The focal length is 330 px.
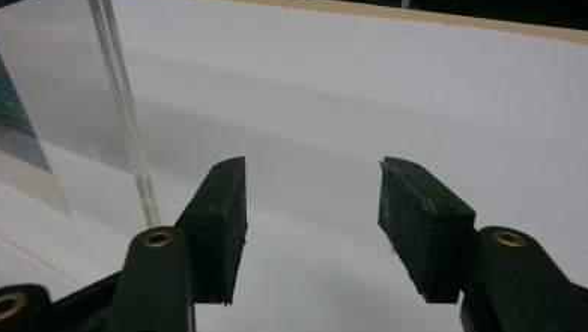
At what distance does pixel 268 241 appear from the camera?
188 mm

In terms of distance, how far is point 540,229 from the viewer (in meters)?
0.188

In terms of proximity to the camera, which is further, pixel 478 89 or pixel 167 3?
pixel 167 3

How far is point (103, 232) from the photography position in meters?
0.196

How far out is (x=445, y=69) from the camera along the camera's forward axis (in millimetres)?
305

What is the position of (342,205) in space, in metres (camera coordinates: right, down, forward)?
(0.030, 0.024, 0.205)

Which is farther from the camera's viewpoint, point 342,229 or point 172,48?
point 172,48

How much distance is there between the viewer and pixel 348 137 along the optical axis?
0.248m

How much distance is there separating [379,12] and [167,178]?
380 millimetres

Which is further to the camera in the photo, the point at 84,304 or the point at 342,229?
the point at 342,229

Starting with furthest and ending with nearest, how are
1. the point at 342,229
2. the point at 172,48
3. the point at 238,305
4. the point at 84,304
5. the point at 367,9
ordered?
the point at 367,9
the point at 172,48
the point at 342,229
the point at 238,305
the point at 84,304

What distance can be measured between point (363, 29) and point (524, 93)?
179 mm

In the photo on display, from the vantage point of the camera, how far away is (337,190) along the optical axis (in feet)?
0.699

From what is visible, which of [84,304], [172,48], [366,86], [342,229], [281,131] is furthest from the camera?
[172,48]

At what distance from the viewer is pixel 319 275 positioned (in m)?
0.173

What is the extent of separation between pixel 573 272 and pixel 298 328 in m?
0.143

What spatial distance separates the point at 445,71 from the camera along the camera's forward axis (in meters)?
0.304

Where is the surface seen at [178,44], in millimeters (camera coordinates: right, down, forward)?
(-134, -141, 373)

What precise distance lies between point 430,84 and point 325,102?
9.7cm

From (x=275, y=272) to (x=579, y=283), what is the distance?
15.2 centimetres

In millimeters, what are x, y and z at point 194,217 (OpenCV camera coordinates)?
(-22, 11, 72)

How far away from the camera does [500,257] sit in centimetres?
6.3

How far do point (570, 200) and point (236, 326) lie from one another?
207 mm
